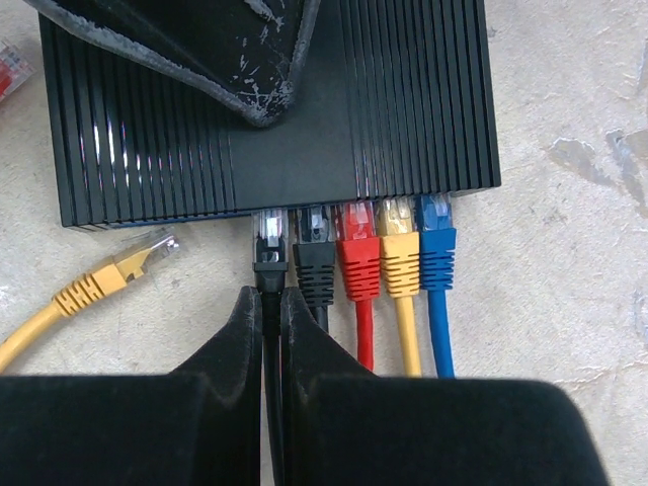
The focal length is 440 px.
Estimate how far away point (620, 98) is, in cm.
18.5
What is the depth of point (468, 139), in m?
0.143
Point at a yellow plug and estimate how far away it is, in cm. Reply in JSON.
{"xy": [122, 267], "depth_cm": 14.0}
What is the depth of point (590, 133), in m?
0.183
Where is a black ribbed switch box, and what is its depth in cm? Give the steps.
Pixel: (384, 134)
Edge pixels: (51, 124), (490, 84)
Size in pixels = √((490 - 51)² + (124 - 84)²) = 441 px
True size ≈ 13.6 cm
Distance = focal length · true size / size in pixels = 440 · 13.6 / 441 = 13.6 cm
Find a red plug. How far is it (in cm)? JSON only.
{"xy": [356, 237], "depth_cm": 14.7}
